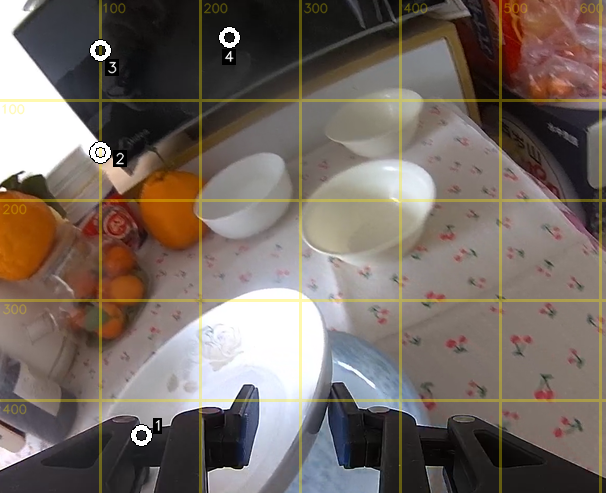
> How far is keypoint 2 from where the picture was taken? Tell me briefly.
I'd say 487 mm.
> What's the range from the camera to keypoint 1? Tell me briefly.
79 mm from the camera.
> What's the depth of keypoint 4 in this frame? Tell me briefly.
Looks like 389 mm.
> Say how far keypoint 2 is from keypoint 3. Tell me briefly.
approx 166 mm
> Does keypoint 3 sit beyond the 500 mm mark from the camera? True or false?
False
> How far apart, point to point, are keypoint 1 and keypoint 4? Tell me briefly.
About 419 mm, straight-line.
